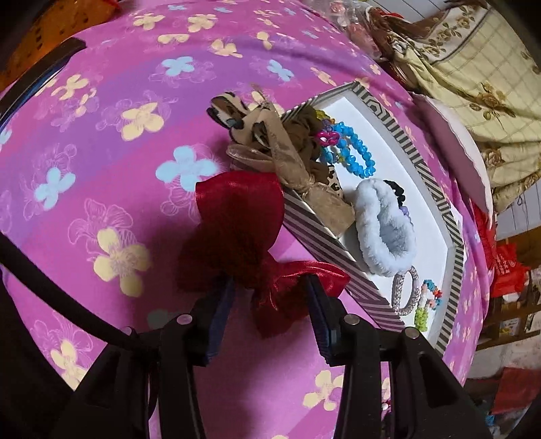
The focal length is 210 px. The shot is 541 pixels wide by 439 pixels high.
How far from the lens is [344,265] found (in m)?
0.135

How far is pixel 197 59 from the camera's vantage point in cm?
16.2

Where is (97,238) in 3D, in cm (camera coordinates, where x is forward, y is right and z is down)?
(9.8, -11.0, 0.8)

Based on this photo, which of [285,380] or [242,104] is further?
[285,380]

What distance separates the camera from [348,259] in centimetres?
12.5

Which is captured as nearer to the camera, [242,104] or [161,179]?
[242,104]

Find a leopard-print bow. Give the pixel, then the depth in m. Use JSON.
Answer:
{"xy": [270, 148], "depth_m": 0.092}

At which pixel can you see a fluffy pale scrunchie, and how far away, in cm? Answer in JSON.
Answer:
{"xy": [385, 229], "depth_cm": 15.4}

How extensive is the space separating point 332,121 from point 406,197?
0.491 ft

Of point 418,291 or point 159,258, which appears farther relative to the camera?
point 418,291

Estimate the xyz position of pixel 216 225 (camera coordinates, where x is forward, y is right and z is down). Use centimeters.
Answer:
(10.6, -2.8, -0.1)

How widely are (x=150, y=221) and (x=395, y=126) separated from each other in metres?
0.308

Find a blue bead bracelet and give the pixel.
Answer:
(352, 155)

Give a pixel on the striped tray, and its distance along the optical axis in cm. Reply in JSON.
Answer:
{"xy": [324, 233], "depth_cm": 12.4}

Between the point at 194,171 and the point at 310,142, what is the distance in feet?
0.293

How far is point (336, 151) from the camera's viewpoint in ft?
0.652

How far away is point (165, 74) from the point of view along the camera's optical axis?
0.143m

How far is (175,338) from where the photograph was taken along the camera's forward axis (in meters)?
0.063

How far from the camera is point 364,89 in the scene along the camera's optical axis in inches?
8.62

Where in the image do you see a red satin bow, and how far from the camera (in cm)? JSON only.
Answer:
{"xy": [236, 216], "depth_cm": 10.4}

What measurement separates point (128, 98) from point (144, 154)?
0.069 metres

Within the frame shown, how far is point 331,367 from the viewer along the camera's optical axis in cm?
14.1
